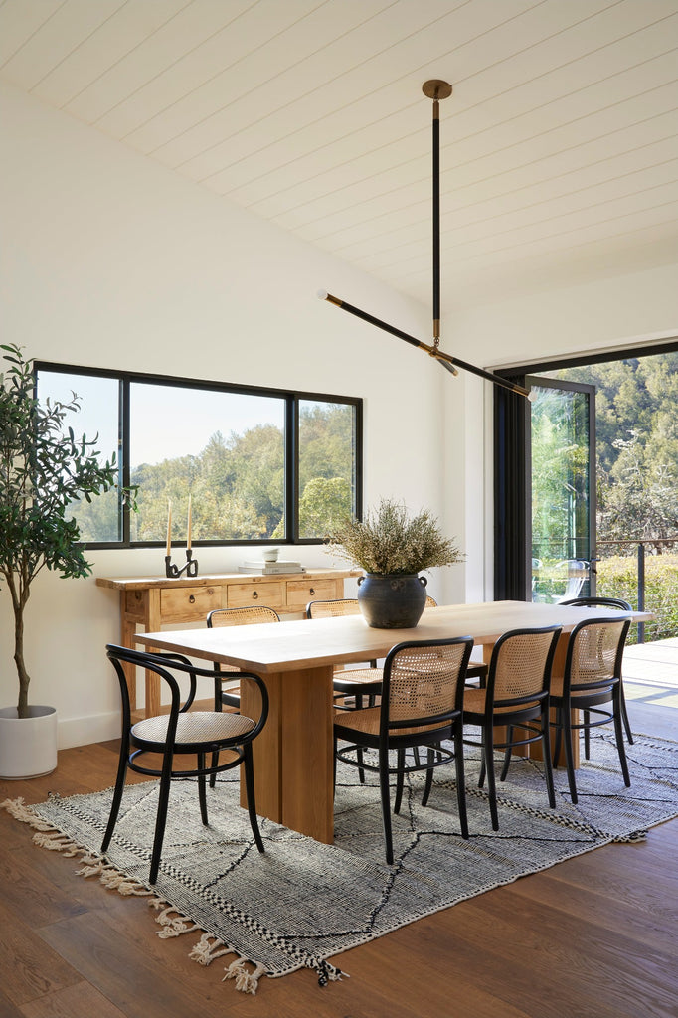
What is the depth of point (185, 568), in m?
4.99
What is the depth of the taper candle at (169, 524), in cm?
512.1
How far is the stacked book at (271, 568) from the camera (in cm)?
529.7
